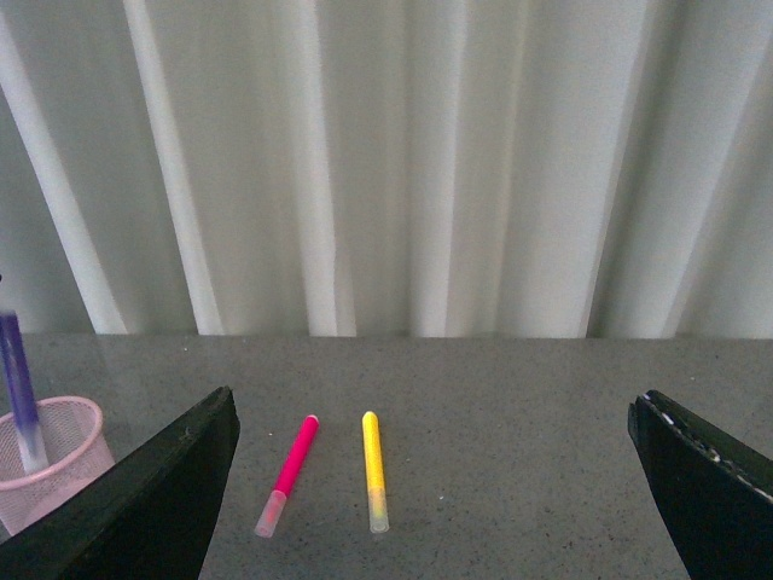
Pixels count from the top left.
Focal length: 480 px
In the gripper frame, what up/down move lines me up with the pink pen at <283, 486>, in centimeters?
down by 28.6 cm
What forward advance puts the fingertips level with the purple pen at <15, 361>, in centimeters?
20.1 cm
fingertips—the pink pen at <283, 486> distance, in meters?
0.366 m
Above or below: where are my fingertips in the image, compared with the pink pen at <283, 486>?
above
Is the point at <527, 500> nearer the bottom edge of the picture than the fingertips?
yes
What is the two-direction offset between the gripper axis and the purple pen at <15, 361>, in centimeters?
left by 28.1 cm and down by 14.7 cm
